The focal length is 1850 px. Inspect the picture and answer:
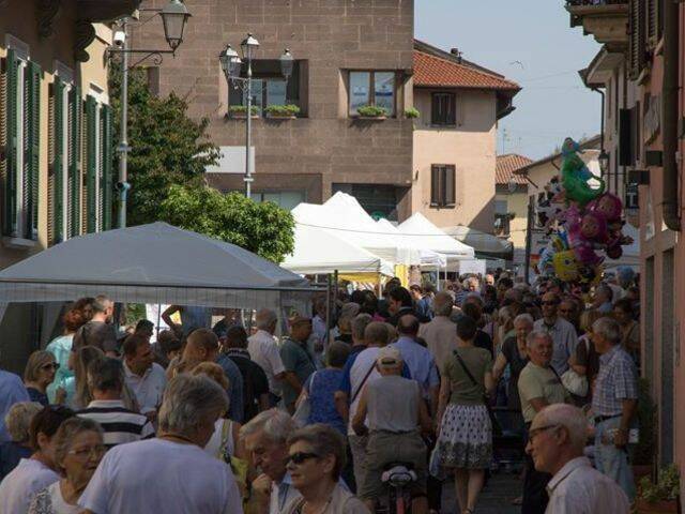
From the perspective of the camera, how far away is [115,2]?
24.3m

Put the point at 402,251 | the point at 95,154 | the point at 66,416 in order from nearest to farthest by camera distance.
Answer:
the point at 66,416 < the point at 95,154 < the point at 402,251

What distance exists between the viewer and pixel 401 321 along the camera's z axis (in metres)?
15.5

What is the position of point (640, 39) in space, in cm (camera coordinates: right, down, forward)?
(285, -209, 1772)

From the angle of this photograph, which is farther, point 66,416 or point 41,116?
point 41,116

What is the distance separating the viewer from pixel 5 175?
20.5 m

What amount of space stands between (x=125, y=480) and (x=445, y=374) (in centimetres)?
852

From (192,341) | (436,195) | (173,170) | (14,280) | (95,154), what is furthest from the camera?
(436,195)

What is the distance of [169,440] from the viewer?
7.29 metres

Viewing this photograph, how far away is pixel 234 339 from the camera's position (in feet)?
45.4

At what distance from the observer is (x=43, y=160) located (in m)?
22.9

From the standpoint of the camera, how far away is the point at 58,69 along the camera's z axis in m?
24.0

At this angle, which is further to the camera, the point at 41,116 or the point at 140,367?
the point at 41,116

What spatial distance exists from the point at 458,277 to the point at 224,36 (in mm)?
13568

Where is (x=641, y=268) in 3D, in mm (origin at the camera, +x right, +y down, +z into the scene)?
(3192, 120, 19750)

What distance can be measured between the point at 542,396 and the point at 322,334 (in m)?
6.66

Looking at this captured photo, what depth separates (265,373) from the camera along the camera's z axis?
603 inches

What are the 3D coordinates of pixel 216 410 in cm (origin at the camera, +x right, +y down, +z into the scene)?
(-50, 62, 742)

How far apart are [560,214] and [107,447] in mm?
15000

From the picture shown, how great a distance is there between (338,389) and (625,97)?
26.0 metres

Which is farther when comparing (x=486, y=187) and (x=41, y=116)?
(x=486, y=187)

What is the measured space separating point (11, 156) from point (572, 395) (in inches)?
311

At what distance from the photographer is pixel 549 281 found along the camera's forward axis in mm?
28797
